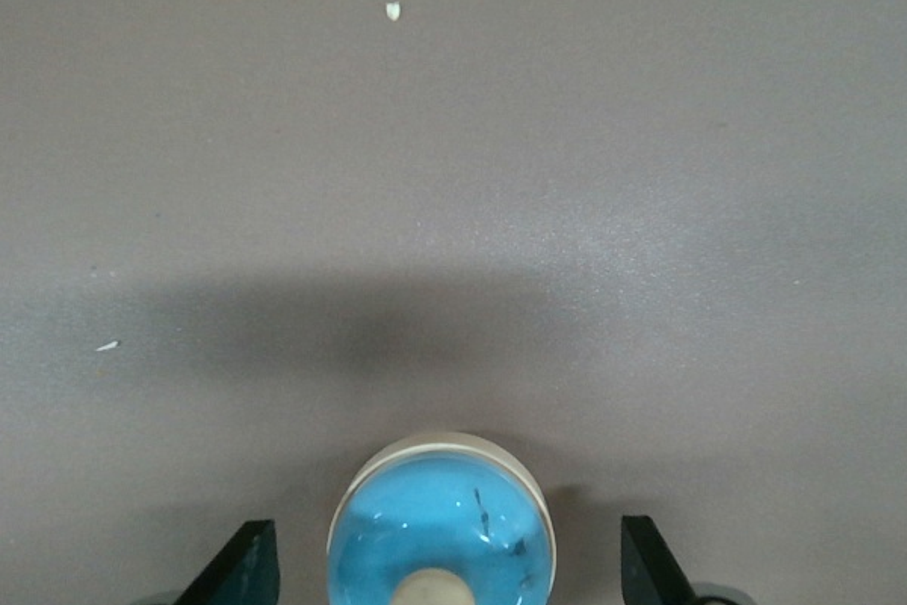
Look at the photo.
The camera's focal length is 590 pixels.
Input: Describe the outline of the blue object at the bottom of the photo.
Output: The part of it in view has a rounded, circular outline.
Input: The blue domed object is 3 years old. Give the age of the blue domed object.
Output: 3 years
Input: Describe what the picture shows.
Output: A glossy blue domed object with a cream rim and a cream center sits between two dark gripper fingers on a plain grey-brown surface with a few small white specks.
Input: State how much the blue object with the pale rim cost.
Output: I can't tell what it cost from the photo.
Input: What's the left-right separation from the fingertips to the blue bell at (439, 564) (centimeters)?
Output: 0.1 left
